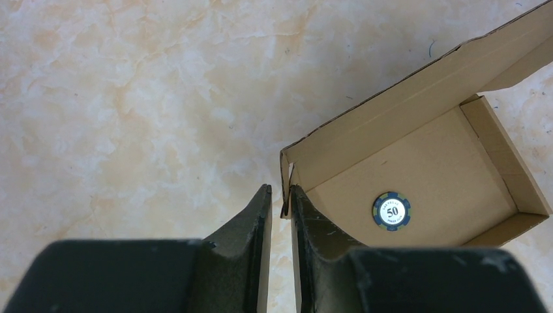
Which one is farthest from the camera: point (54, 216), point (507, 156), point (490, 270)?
point (54, 216)

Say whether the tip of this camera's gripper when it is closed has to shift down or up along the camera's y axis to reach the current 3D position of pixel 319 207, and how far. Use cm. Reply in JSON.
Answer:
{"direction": "down", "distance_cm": 3.3}

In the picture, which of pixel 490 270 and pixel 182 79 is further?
pixel 182 79

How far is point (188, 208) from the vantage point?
0.294m

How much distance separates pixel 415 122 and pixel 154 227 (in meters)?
0.278

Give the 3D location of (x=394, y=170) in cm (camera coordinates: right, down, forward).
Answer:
(11.9, 1.5, 29.5)

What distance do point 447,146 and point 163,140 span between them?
0.984 feet

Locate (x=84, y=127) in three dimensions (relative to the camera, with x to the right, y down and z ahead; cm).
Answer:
(-21.0, -3.1, 29.8)

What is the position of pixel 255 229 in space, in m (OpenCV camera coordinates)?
(-0.008, 0.023, 0.087)

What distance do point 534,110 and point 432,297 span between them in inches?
14.76

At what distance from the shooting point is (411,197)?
0.964ft

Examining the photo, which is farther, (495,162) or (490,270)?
(495,162)

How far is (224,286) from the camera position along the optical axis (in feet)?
0.150

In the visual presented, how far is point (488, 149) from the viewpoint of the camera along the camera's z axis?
11.48 inches

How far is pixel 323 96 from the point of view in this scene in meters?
0.299

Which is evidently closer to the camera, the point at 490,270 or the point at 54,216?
the point at 490,270

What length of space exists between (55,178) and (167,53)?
0.586ft

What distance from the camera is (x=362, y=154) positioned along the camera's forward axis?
275 mm

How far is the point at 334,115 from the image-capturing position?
29.8cm

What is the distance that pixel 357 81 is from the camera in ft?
0.981

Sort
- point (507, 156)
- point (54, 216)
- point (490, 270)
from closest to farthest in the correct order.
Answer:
point (490, 270) → point (507, 156) → point (54, 216)

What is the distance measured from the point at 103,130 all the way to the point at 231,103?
0.458 feet

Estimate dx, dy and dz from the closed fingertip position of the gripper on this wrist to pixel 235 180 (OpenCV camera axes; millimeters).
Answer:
(-47, 6, 146)

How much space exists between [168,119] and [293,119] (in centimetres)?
13.3

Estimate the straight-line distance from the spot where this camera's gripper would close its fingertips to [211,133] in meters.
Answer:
0.171

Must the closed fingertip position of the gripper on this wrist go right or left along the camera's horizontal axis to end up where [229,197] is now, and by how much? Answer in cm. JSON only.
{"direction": "left", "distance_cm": 5.3}

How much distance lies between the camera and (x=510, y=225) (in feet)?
0.921
